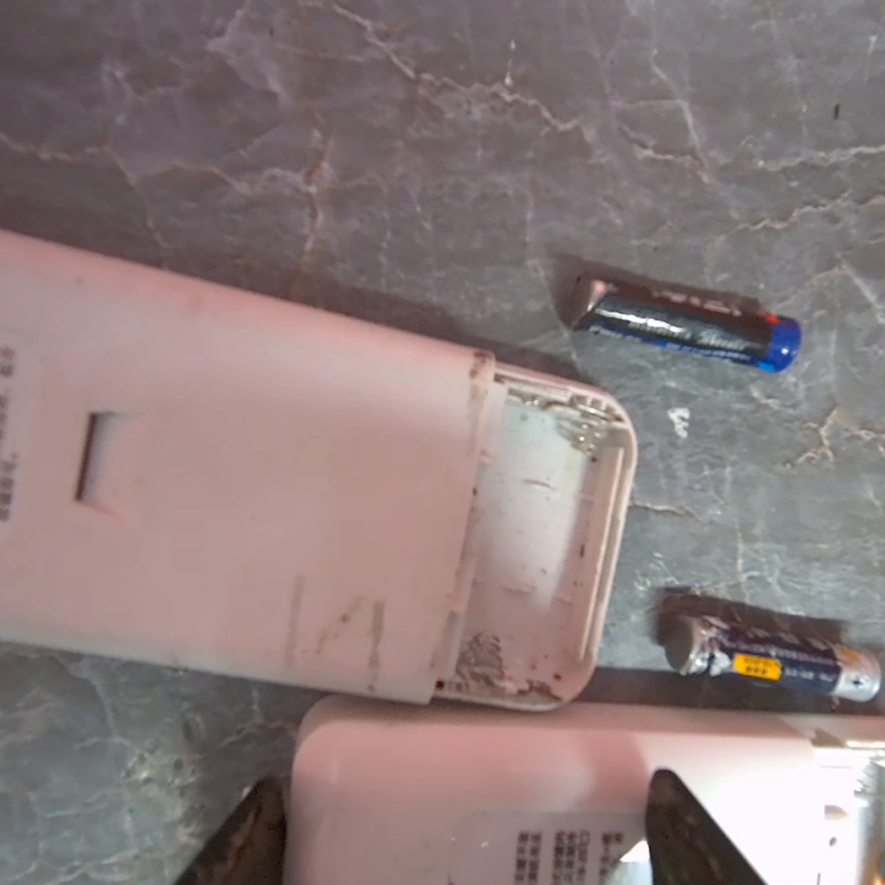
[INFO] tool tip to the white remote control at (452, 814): 0.6 cm
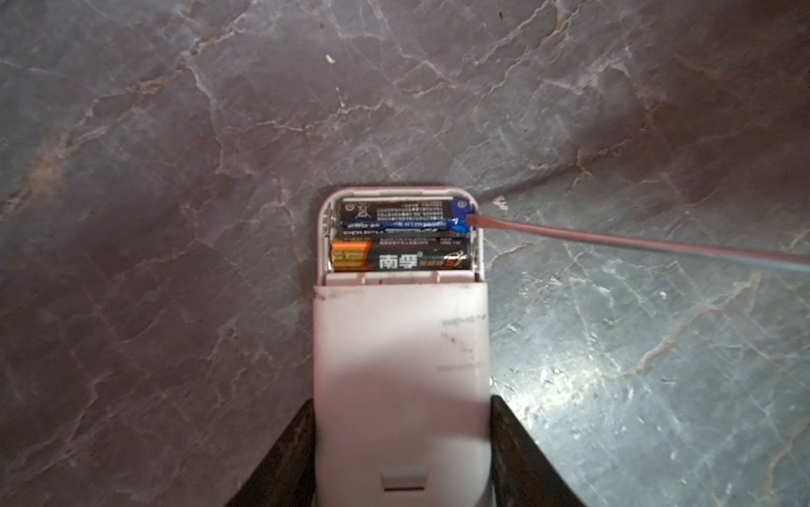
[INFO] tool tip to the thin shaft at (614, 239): 9.6 cm
